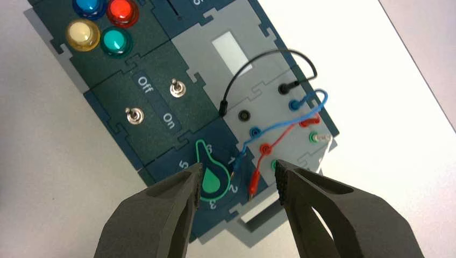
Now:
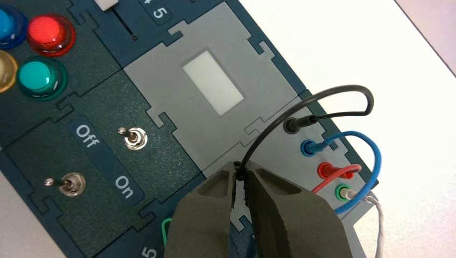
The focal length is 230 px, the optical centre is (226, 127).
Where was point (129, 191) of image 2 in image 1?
[172, 123]
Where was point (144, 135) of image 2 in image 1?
[184, 87]
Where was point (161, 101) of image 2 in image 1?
[196, 64]
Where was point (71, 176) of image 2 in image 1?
[135, 110]
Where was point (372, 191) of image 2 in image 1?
[334, 138]
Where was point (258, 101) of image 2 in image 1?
[262, 70]
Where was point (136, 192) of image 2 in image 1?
[177, 124]
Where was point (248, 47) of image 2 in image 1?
[258, 31]
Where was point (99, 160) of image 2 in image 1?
[153, 101]
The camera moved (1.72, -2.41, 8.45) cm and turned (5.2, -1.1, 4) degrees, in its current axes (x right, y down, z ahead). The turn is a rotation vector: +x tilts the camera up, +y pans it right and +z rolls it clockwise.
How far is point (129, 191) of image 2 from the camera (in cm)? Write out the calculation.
In image 1: (172, 123)
Lens distortion: small
With the camera's turn undone = (172, 123) rotated by (-5.2, 1.1, -4) degrees = (177, 147)
Shift in x = 177 − 129 = 48 px
Pixels from centre = 177 − 226 = -49 px
Depth = (focal length × move right − pixels from centre × move ahead) / shift = (230 × 1.72 − (-49) × 8.45) / 48 = (395.6 − (-414.05)) / 48 = 809.65 / 48 = 16.9 cm
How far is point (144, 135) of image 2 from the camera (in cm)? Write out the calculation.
In image 1: (184, 87)
Lens distortion: small
With the camera's turn undone = (184, 87) rotated by (-5.2, 1.1, -4) degrees = (187, 111)
Shift in x = 187 − 144 = 43 px
Pixels from centre = 187 − 226 = -39 px
Depth = (focal length × move right − pixels from centre × move ahead) / shift = (230 × 1.72 − (-39) × 8.45) / 43 = (395.6 − (-329.55)) / 43 = 725.15 / 43 = 16.9 cm
